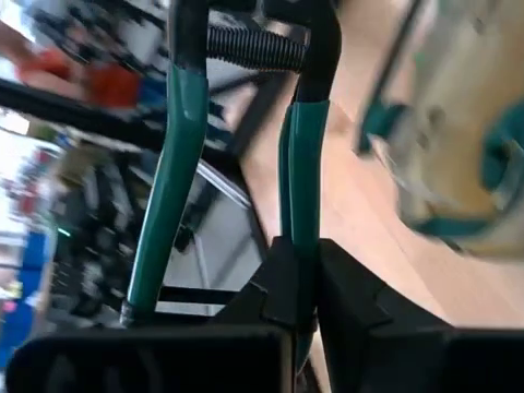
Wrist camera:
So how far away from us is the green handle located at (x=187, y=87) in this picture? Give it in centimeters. Its depth is about 8.9 cm.
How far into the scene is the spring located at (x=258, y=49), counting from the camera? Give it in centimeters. Roughly 9.1 cm from the viewpoint.
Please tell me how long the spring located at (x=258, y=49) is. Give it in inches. My estimate is 1.0 in.
